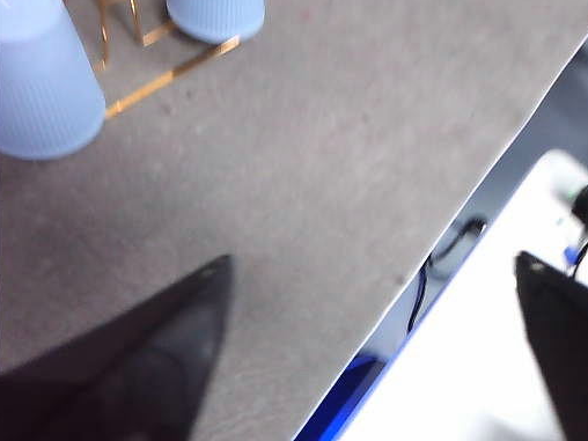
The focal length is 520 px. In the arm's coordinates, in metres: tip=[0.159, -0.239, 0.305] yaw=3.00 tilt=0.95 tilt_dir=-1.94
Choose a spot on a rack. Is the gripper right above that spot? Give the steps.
Rack: pixel (169, 76)
Spot straight below the gripper: (247, 415)
Error right in the image ~ -0.103 m
Error up in the image ~ 0.271 m
Image right, in the arm's axes = (cos(yaw), sin(yaw)) = (cos(3.00), sin(3.00)) = (-0.990, 0.141)
Image up, in the arm's axes = (-sin(yaw), cos(yaw)) = (-0.141, -0.990)
Move = error right * image right + error up * image up = -0.103 * (-0.990, 0.141) + 0.271 * (-0.141, -0.990) = (0.064, -0.283) m
New position = tip + move = (0.159, -0.239) + (0.064, -0.283) = (0.223, -0.522) m
Distance to move = sqrt(0.064**2 + (-0.283)**2) = 0.290 m
Lined up (within 0.02 m)? 0.290 >= 0.02, so no
